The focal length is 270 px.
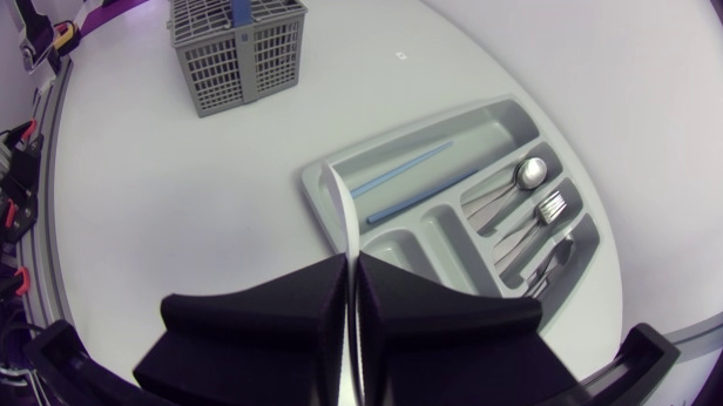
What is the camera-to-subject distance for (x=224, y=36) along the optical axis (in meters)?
0.196

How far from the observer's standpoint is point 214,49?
0.204 metres

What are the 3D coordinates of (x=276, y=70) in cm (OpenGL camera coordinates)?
(-10.3, 15.9, -28.4)

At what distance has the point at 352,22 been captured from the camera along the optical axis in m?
0.428

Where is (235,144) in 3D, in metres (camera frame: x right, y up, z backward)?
(-0.144, 0.065, -0.277)

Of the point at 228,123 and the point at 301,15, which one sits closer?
the point at 301,15

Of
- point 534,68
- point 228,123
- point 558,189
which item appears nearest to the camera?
point 228,123

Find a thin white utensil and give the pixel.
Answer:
(346, 208)

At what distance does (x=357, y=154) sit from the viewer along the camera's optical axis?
261 millimetres

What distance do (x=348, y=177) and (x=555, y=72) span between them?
1.680 ft

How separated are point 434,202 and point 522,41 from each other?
1.592 ft

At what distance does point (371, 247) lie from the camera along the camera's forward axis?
9.58 inches

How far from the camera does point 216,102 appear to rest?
0.269 meters

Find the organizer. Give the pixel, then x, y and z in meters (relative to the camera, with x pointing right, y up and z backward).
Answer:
[454,212], at (0.092, -0.010, -0.252)

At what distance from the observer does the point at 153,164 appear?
0.242m

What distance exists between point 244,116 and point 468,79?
392 mm

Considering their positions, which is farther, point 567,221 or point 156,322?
point 567,221

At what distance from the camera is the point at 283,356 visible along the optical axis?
0.040 metres

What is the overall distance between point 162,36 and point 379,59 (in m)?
0.421
